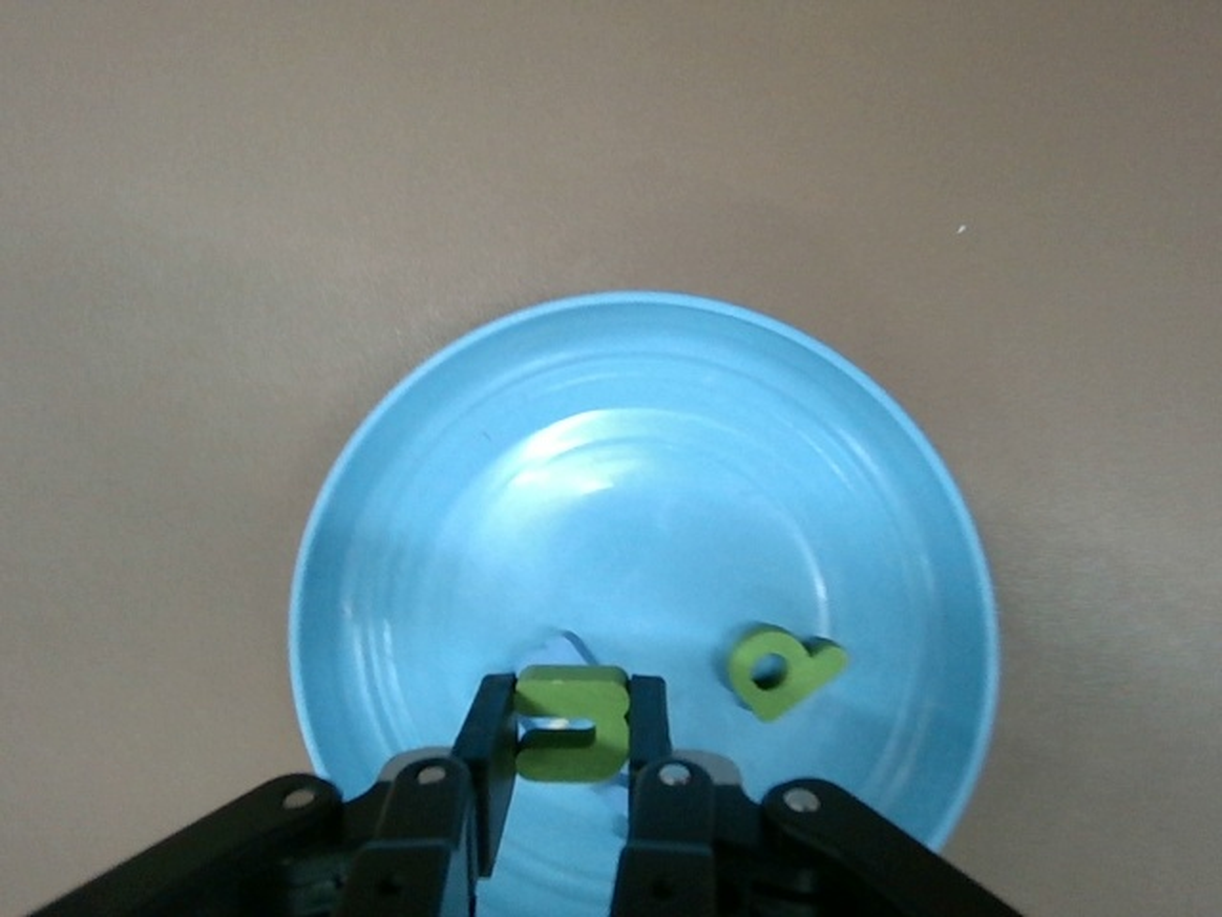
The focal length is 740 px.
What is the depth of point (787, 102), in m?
0.229
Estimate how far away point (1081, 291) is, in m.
0.222
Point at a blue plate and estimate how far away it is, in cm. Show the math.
Location: (646, 476)
Endpoints: (308, 526), (987, 586)
Size in pixels = sqrt((987 - 308)^2 + (586 - 526)^2) = 682 px
Physical size: about 19.1 cm
Distance = focal length * physical size / size in pixels = 740 * 19.1 / 682 = 20.7 cm
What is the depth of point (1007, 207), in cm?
22.4
